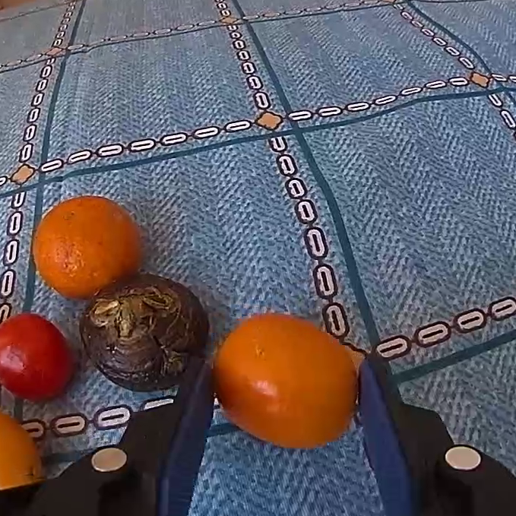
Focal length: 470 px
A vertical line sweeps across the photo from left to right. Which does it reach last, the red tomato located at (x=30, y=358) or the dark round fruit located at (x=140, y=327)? the dark round fruit
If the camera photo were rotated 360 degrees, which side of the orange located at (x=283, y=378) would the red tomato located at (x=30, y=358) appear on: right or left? left
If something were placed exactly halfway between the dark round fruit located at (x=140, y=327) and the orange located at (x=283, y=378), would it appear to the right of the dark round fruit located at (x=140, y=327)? yes
